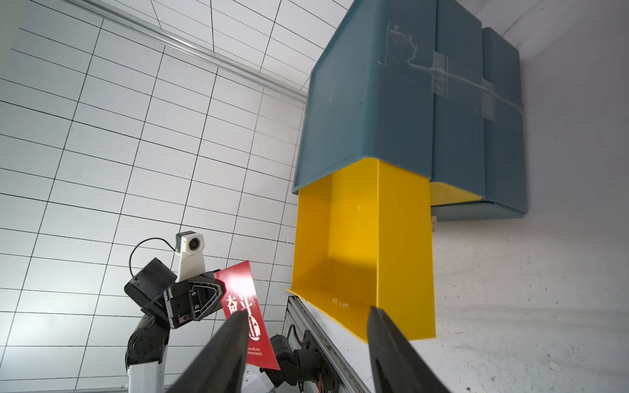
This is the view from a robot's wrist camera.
**Question:** What's the spatial distance between point (223, 101) and point (285, 157)? (Unit: inches) Roughly is fine.
**Answer:** about 11 in

**Question:** Distance of point (497, 200) relative to point (486, 322)? (Unit: inches) Roughly is fine.
**Answer:** about 6 in

**Question:** Tell me the distance from the viewpoint to point (223, 101). (Unit: inches) Roughly is fine.
**Answer:** about 31 in

**Question:** I need the actual distance from point (446, 191) to point (415, 202), not the on-screen one. (Unit: inches) Roughly is fine.
**Answer:** about 2 in

